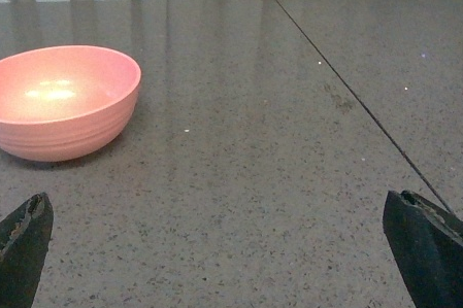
Estimate the straight-line distance from the gripper tips to the deep pale-pink matte bowl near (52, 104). (Unit: cm) Just the number.
31.9
